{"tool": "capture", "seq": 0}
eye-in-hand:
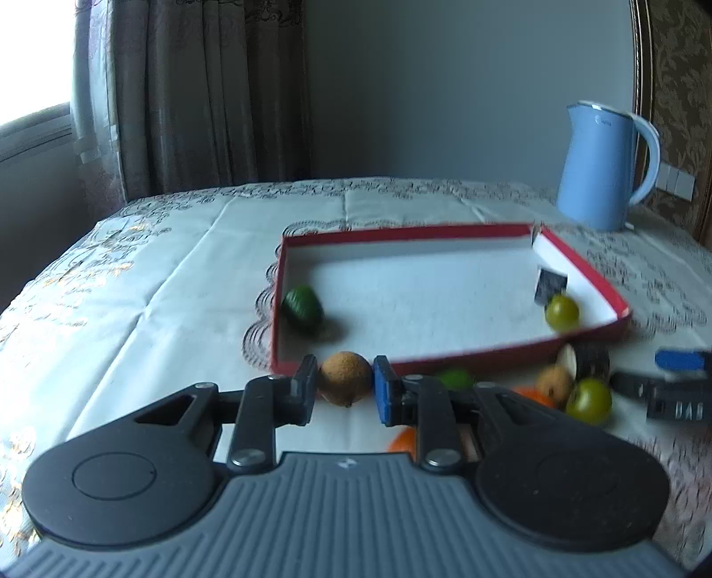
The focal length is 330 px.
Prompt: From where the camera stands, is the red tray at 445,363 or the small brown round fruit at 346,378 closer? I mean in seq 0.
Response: Closer: the small brown round fruit

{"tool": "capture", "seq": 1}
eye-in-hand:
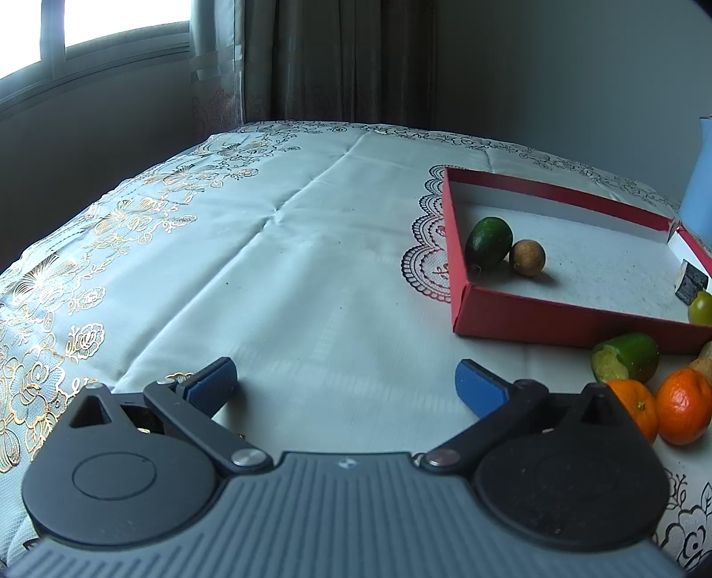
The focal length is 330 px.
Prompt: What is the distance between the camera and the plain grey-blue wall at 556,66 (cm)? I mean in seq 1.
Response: The camera is 78.7 cm from the plain grey-blue wall at 556,66.

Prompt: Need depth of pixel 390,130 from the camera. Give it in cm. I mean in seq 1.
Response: Around 54.3 cm.

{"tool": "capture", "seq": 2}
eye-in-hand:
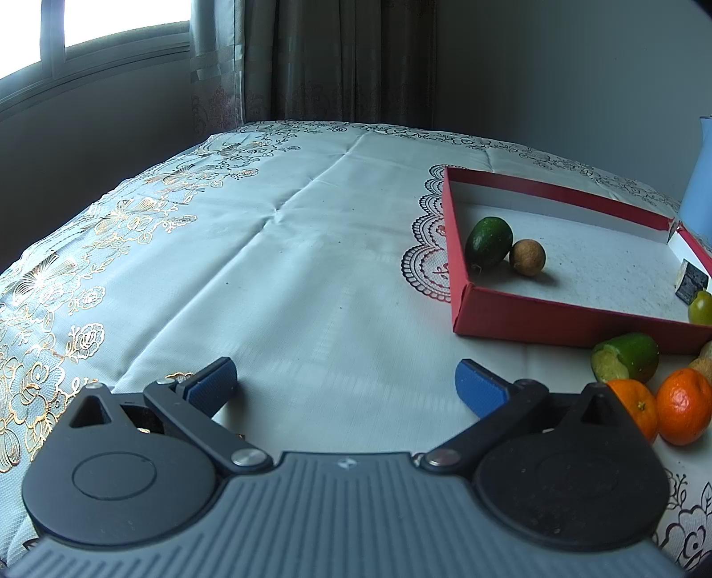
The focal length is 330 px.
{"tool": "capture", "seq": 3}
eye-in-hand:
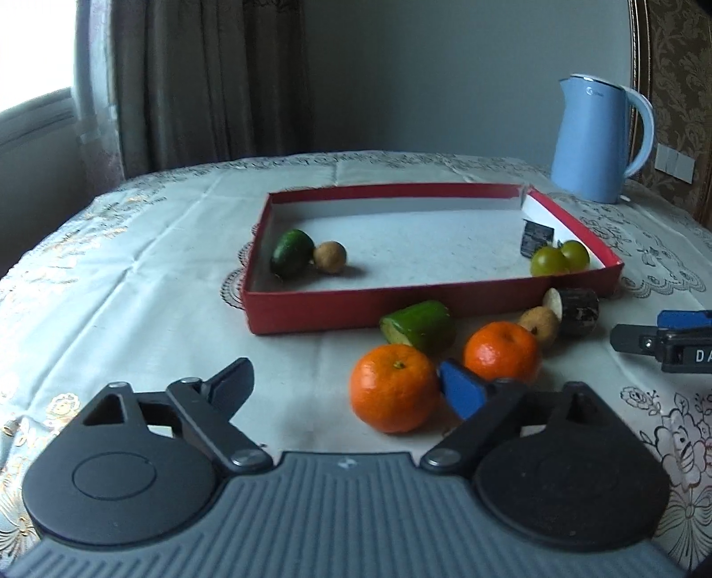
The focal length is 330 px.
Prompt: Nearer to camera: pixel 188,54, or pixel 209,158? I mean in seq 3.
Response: Closer: pixel 188,54

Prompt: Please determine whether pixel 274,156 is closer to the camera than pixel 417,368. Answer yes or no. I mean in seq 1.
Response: no

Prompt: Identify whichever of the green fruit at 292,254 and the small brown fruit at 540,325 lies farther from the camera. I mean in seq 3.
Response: The green fruit lies farther out.

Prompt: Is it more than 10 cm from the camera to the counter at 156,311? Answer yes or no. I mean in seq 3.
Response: yes

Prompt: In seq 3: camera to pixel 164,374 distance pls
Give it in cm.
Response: About 17.6 cm.

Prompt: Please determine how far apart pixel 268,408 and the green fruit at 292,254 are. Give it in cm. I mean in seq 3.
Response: My estimate is 12.4 cm.

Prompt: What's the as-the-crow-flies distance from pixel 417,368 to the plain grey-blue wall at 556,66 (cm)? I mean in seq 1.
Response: My estimate is 121.4 cm.

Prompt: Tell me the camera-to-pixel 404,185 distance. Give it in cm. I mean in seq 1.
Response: About 33.8 cm.

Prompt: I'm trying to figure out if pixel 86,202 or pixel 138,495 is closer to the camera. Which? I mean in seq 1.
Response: Pixel 138,495.

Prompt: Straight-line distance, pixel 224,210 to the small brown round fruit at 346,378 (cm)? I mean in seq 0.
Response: That's roughly 45.4 cm.

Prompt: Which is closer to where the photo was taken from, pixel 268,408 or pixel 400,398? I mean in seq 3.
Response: That's pixel 400,398.

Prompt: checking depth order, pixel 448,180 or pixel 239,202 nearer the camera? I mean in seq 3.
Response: Looks like pixel 239,202.

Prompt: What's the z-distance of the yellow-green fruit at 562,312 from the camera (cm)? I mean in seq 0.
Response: Somewhere near 23.4 cm.

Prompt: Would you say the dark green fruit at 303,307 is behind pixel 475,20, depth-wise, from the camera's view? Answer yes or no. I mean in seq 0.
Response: no

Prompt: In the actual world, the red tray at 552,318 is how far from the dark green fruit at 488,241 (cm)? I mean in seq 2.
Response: I'd say 7.2 cm.

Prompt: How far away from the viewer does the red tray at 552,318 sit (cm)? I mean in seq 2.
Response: I'd estimate 14.7 cm.

